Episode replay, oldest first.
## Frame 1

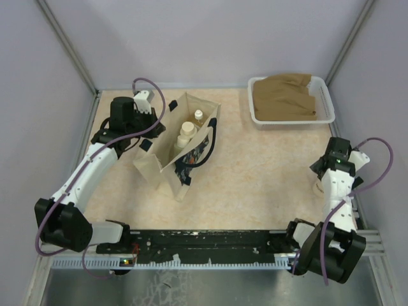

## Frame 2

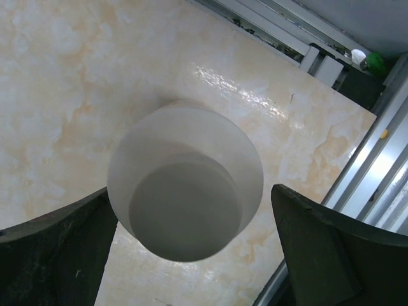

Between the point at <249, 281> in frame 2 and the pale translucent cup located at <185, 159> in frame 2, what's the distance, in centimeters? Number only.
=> 24.5
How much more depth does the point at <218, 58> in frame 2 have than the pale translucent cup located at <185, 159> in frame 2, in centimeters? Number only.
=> 13.8
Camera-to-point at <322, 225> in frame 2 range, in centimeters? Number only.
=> 9.0
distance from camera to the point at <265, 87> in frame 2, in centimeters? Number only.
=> 22.7
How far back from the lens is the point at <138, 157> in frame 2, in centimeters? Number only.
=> 9.5
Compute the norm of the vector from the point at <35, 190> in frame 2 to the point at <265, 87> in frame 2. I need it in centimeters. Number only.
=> 23.6
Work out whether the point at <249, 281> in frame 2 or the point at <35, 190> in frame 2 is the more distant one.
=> point at <249, 281> in frame 2
